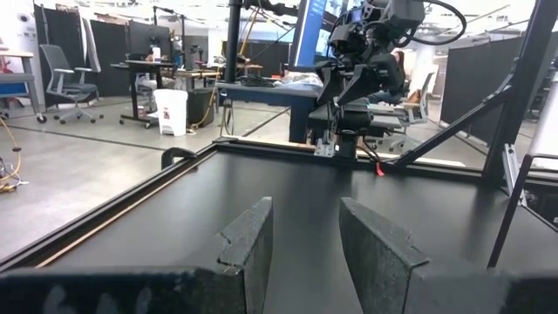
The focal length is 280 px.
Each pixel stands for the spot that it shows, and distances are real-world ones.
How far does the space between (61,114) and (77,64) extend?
3.099 ft

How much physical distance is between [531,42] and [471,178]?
1.043ft

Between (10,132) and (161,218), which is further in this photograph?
(10,132)

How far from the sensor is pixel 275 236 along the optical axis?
16.64 inches

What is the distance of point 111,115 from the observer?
487.0 cm

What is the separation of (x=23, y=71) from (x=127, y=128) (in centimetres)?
159.5

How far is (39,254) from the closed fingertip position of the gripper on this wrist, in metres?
0.394

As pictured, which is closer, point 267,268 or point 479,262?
point 267,268

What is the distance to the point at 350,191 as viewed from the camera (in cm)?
59.5

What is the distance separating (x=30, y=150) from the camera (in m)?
3.093

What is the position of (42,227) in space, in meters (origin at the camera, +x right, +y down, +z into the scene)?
(-1.549, 0.437, 1.807)

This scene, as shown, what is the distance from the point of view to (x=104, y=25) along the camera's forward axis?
486.7cm

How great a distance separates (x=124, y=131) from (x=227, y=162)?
4.043 metres

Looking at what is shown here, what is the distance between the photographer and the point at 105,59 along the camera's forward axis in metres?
5.054

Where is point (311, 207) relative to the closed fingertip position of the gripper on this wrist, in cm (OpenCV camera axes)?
(4.5, 6.8, 41.0)

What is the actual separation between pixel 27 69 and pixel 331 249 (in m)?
5.366

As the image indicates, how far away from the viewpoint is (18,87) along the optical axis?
3.892 m

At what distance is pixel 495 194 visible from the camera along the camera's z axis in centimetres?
62.8

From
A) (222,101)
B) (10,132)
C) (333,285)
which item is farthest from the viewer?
(10,132)

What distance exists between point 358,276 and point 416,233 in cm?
42.9

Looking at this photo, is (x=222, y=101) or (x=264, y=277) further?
(x=222, y=101)

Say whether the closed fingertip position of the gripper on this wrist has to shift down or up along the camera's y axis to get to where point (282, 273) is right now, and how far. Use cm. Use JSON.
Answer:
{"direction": "down", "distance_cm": 12.1}

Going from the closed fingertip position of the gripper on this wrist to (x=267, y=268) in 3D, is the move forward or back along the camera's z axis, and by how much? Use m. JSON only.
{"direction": "back", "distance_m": 0.020}

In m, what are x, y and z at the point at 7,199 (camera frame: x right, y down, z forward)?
(-2.062, 0.297, 2.103)

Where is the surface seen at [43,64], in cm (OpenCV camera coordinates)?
(-370.6, -147.3, 434.0)

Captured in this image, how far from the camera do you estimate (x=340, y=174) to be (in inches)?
27.04

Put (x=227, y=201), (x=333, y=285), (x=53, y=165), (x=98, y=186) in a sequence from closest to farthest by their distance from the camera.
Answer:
(x=333, y=285) < (x=227, y=201) < (x=98, y=186) < (x=53, y=165)
